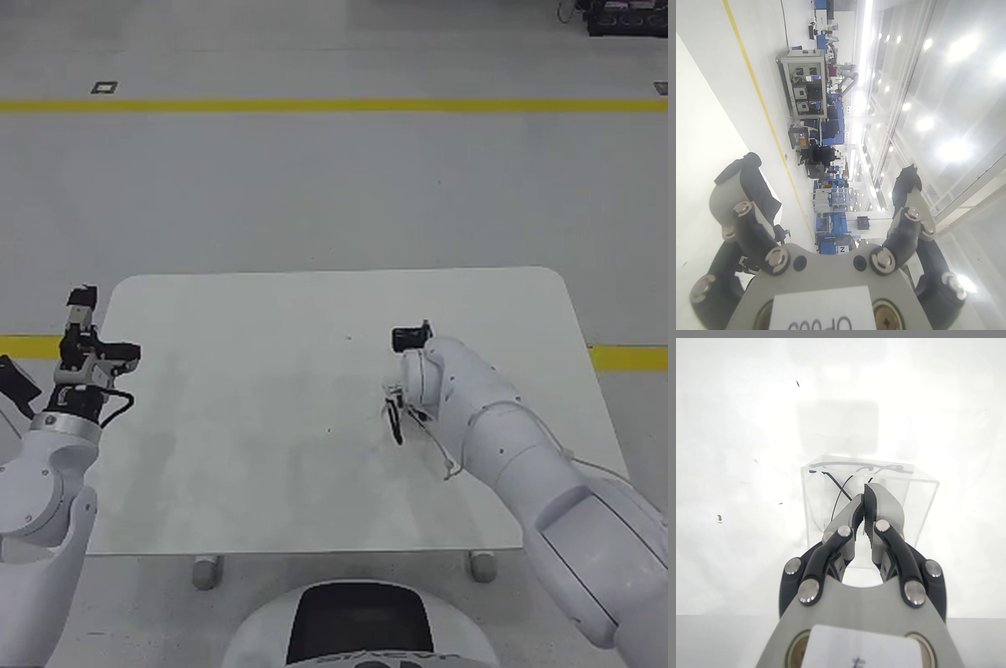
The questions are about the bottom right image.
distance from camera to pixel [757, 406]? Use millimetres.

roughly 118 millimetres

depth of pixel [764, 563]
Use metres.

roughly 0.219 metres

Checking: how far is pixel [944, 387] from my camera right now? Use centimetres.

roughly 8.6 centimetres

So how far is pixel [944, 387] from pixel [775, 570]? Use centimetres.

roughly 28.1 centimetres

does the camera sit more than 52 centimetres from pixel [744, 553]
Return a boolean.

false

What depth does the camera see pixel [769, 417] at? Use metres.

roughly 0.120 metres

